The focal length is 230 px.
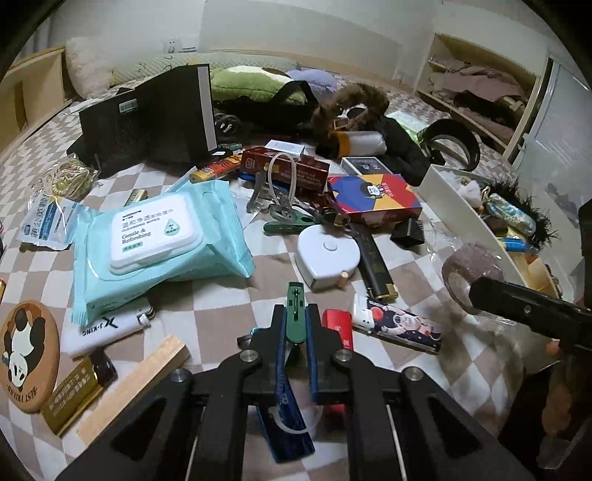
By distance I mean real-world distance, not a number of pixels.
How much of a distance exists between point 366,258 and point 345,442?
13.7 centimetres

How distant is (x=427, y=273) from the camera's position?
19.0cm

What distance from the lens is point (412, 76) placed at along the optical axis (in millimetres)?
1023

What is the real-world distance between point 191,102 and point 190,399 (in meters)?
0.257

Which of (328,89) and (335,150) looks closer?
(335,150)

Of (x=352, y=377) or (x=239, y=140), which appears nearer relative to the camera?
(x=352, y=377)

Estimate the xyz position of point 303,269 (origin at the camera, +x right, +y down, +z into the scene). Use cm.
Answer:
(0.7, 1.1, 16.5)

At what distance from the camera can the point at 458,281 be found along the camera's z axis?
121 mm

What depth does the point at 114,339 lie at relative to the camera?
104mm

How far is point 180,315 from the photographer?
13.2 cm

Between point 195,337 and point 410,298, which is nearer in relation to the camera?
point 195,337

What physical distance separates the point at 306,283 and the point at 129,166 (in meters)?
0.276

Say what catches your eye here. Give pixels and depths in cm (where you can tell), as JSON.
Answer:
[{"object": "teal wipes pack", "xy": [155, 237], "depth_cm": 12.9}, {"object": "slim green clip", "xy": [296, 296], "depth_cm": 13.1}, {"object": "black box", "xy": [148, 115], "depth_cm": 19.8}, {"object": "white tape measure", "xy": [328, 257], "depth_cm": 16.7}, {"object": "red stamp", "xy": [339, 326]}, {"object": "white lighter", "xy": [107, 331], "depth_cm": 10.3}]

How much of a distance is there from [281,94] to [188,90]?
0.170m

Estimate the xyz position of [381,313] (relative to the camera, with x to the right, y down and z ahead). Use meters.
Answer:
(0.060, 0.041, 0.146)

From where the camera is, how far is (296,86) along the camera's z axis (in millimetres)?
305

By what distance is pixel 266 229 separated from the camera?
187mm

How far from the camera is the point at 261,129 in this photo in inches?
12.56
